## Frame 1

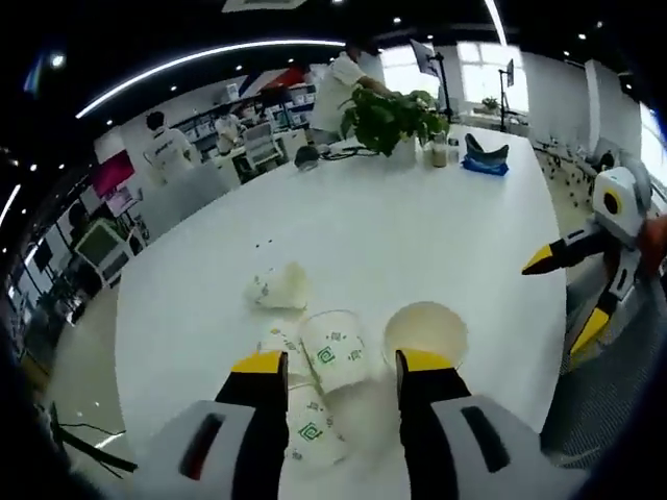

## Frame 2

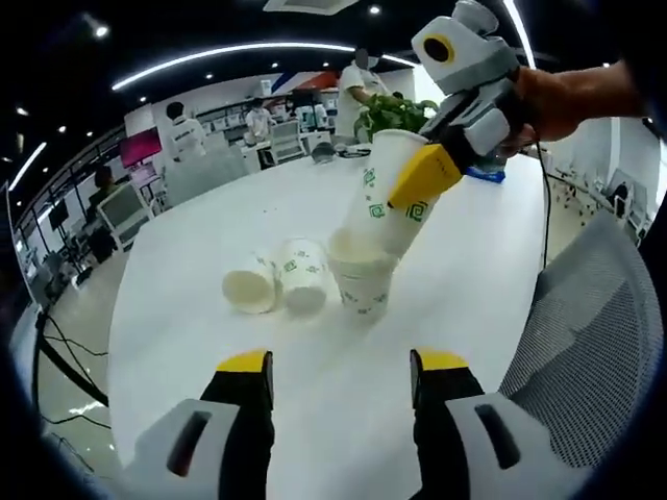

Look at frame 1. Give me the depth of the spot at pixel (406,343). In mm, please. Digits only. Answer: 175
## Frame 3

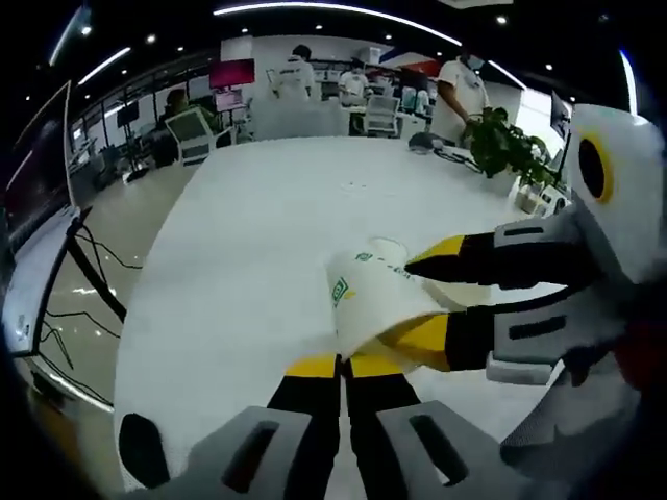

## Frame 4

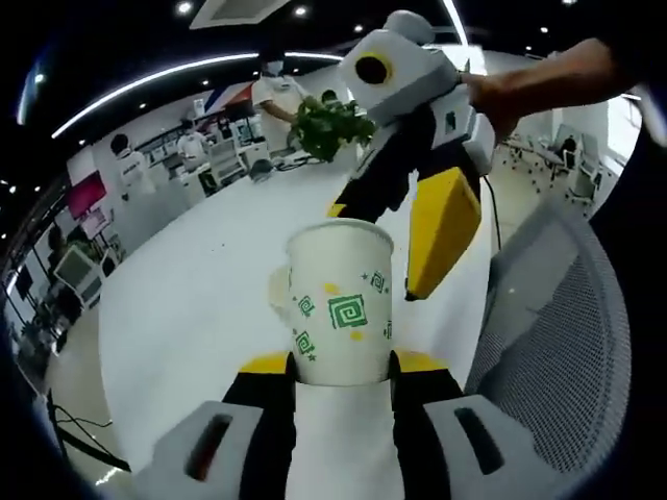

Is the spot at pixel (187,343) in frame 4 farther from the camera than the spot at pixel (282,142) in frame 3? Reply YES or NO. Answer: NO.
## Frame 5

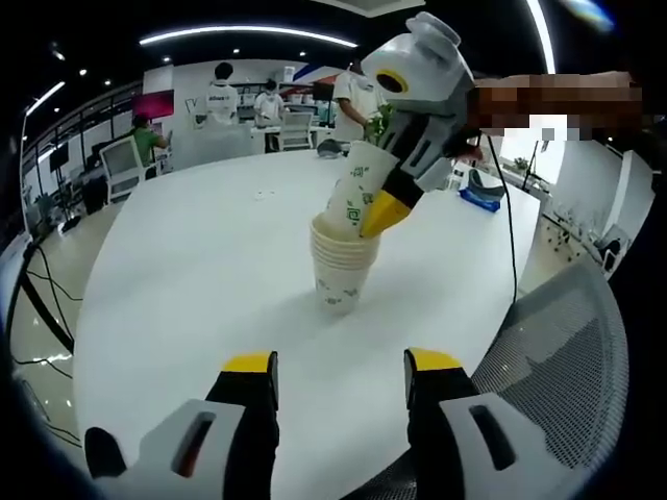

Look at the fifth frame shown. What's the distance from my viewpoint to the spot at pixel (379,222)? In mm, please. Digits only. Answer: 182
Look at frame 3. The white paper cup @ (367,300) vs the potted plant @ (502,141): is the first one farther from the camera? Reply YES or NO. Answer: NO.
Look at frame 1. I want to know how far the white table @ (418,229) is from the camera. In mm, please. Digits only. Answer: 433
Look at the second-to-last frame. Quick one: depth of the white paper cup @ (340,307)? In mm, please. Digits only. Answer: 101
